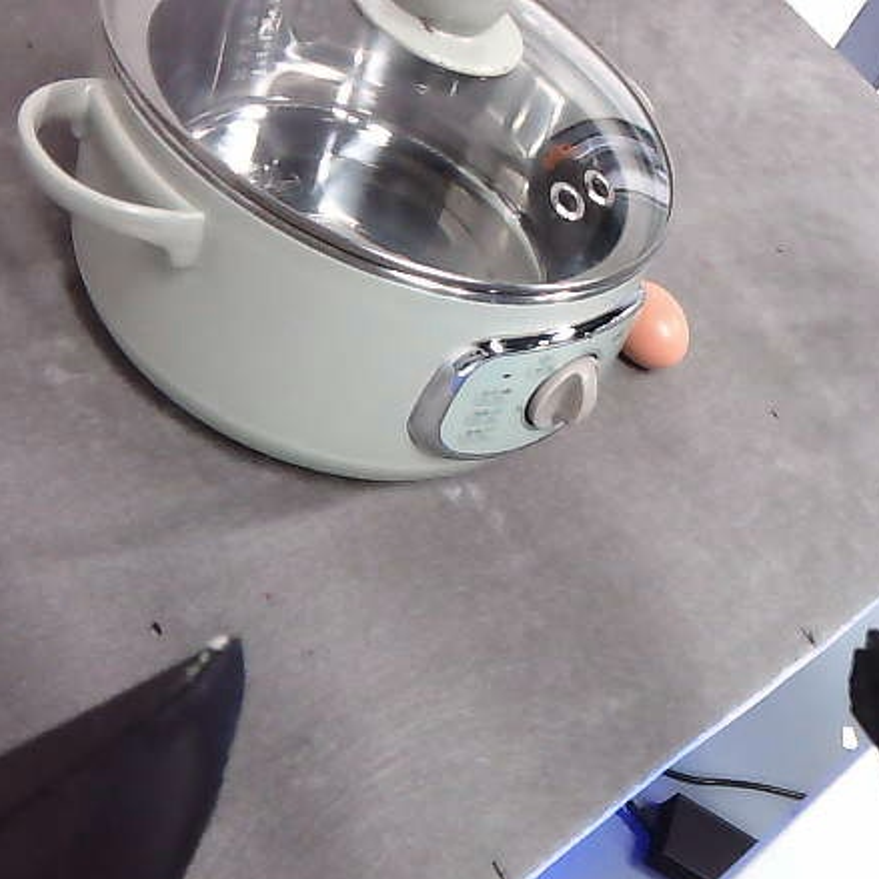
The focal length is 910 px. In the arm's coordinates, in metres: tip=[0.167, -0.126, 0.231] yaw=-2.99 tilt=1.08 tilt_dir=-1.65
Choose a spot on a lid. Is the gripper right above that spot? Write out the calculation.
Lid: at (469, 155)
Spot straight below the gripper: below the image
Error right in the image: about 0.019 m
Error up in the image: about 0.380 m
Image right, in the arm's axes = (cos(yaw), sin(yaw)) = (cos(-2.99), sin(-2.99)) = (-0.989, -0.151)
Image up, in the arm's axes = (-sin(yaw), cos(yaw)) = (0.151, -0.989)
Move = error right * image right + error up * image up = 0.019 * (-0.989, -0.151) + 0.380 * (0.151, -0.989) = (0.039, -0.379) m
New position = tip + move = (0.167, -0.126) + (0.039, -0.379) = (0.206, -0.505) m
Length of the move = sqrt(0.039^2 + (-0.379)^2) = 0.381 m
Lined up (within 0.02 m)? 0.381 >= 0.02, so no
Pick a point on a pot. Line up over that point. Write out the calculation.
Pot: at (291, 289)
Spot straight below the gripper: below the image
Error right in the image: about -0.051 m
Error up in the image: about 0.190 m
Image right, in the arm's axes = (cos(yaw), sin(yaw)) = (cos(-2.99), sin(-2.99)) = (-0.989, -0.151)
Image up, in the arm's axes = (-sin(yaw), cos(yaw)) = (0.151, -0.989)
Move = error right * image right + error up * image up = -0.051 * (-0.989, -0.151) + 0.190 * (0.151, -0.989) = (0.079, -0.180) m
New position = tip + move = (0.167, -0.126) + (0.079, -0.180) = (0.246, -0.306) m
Length of the move = sqrt(0.079^2 + (-0.180)^2) = 0.197 m
Lined up to begin with (within 0.02 m)? 0.197 >= 0.02, so no
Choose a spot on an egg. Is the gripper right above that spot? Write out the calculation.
Egg: at (655, 341)
Spot straight below the gripper: below the image
Error right in the image: about 0.153 m
Error up in the image: about 0.340 m
Image right, in the arm's axes = (cos(yaw), sin(yaw)) = (cos(-2.99), sin(-2.99)) = (-0.989, -0.151)
Image up, in the arm's axes = (-sin(yaw), cos(yaw)) = (0.151, -0.989)
Move = error right * image right + error up * image up = 0.153 * (-0.989, -0.151) + 0.340 * (0.151, -0.989) = (-0.100, -0.359) m
New position = tip + move = (0.167, -0.126) + (-0.100, -0.359) = (0.067, -0.485) m
Length of the move = sqrt((-0.100)^2 + (-0.359)^2) = 0.373 m
Lined up (within 0.02 m)? 0.373 >= 0.02, so no
